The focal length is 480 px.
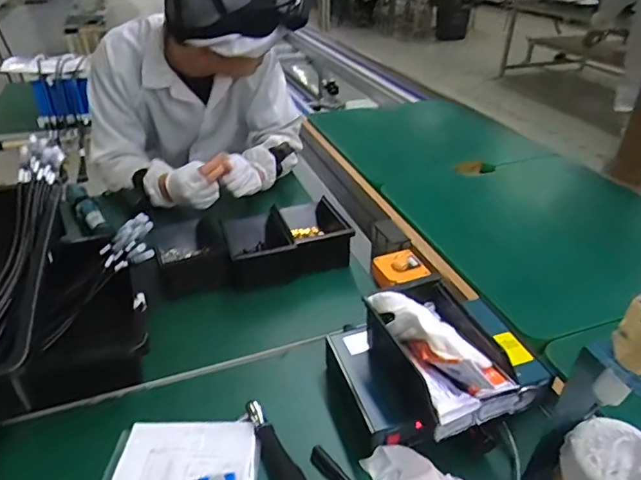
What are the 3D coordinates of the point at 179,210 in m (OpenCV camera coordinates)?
(-0.318, -0.066, 1.097)

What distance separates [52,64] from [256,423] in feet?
4.114

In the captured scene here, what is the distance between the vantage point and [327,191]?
1257 millimetres

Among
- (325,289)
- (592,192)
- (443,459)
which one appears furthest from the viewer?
(592,192)

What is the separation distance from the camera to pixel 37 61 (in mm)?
1368

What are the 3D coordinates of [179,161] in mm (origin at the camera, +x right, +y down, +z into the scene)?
(-332, -186, 1150)

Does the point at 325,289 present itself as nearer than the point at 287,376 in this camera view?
No

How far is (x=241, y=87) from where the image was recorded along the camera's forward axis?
1099 mm

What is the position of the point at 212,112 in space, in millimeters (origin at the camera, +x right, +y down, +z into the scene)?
(-241, -286, 1086)

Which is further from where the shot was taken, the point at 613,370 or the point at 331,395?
the point at 331,395

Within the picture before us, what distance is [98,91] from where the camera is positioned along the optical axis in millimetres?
1016

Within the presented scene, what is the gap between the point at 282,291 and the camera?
0.819 m

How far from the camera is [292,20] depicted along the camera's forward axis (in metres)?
0.870

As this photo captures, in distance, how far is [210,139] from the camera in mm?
1127

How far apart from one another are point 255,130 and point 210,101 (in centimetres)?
12.9

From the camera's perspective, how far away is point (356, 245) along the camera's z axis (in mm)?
1080

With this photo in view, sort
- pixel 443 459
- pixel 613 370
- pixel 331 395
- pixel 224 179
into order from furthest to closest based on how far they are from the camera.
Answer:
pixel 224 179 > pixel 331 395 > pixel 443 459 > pixel 613 370

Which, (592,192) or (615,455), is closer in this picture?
(615,455)

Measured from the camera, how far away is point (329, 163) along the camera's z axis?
1.180 m

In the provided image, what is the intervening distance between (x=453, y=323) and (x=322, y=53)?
2012mm

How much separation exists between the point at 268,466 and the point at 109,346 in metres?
0.254

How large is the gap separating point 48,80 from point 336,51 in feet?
4.252

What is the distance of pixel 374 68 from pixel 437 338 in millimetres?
1696
